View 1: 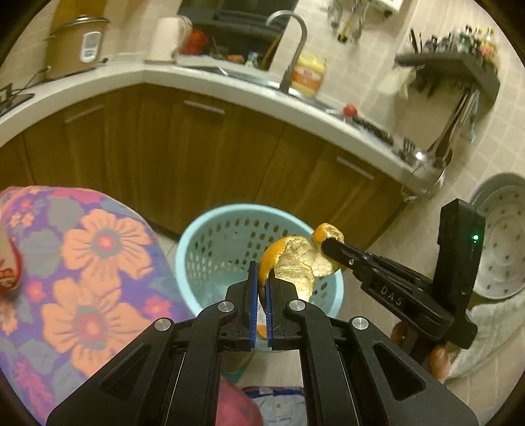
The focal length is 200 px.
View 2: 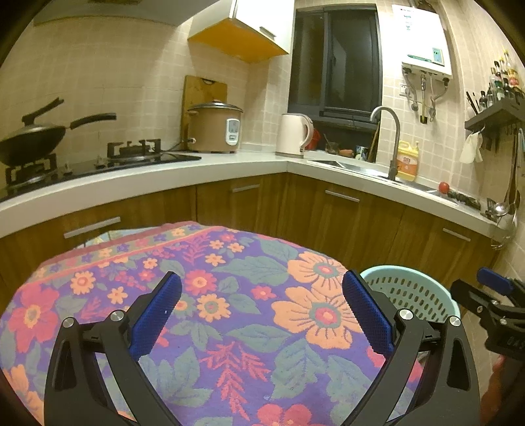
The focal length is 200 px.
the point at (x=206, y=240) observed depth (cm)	35.8
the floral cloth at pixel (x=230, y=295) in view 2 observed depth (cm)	24.1
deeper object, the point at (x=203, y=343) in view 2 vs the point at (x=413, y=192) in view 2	point at (x=413, y=192) in view 2
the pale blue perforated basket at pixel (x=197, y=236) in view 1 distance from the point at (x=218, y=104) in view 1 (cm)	41.6
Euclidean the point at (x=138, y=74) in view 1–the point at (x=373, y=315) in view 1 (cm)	113.5
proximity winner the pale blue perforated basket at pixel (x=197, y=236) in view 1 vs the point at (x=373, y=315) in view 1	pale blue perforated basket at pixel (x=197, y=236) in view 1
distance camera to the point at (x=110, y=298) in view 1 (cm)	13.6
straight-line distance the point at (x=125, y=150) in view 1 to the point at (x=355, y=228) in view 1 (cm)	92.5
